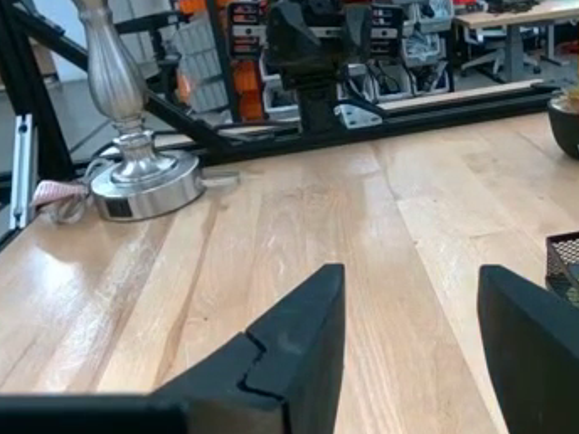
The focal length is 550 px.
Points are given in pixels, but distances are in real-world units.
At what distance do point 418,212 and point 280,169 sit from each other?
23.5 cm

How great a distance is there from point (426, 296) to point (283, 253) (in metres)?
0.157

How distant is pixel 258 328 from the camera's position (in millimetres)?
78

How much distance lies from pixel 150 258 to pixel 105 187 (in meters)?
0.151

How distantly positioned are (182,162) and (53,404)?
666mm

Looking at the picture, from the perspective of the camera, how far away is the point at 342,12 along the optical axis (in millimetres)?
568

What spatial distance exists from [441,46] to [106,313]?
2.230 m

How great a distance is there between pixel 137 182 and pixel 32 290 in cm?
17.0

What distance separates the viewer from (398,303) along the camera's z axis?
1.348 feet

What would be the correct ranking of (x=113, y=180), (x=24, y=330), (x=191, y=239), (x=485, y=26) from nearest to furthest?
(x=24, y=330)
(x=191, y=239)
(x=113, y=180)
(x=485, y=26)

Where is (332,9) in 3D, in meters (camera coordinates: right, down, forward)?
(0.046, -0.221, 0.571)

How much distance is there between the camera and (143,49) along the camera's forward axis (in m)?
2.774

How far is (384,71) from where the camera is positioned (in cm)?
231.5

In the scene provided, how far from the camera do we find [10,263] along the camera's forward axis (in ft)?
1.988

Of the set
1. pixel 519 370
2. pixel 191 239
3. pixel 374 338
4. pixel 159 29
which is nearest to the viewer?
pixel 519 370

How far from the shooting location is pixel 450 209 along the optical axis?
53.8 centimetres

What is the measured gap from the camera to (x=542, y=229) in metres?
0.472

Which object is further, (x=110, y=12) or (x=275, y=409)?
(x=110, y=12)

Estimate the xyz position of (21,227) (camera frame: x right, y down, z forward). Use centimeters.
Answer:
(-31.6, 1.2, 69.2)

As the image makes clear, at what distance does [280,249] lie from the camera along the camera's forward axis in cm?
52.5

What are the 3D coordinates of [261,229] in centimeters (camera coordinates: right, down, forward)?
(-2.7, 1.3, 57.3)

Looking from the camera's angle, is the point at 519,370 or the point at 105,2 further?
the point at 105,2

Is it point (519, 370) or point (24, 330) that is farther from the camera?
point (24, 330)
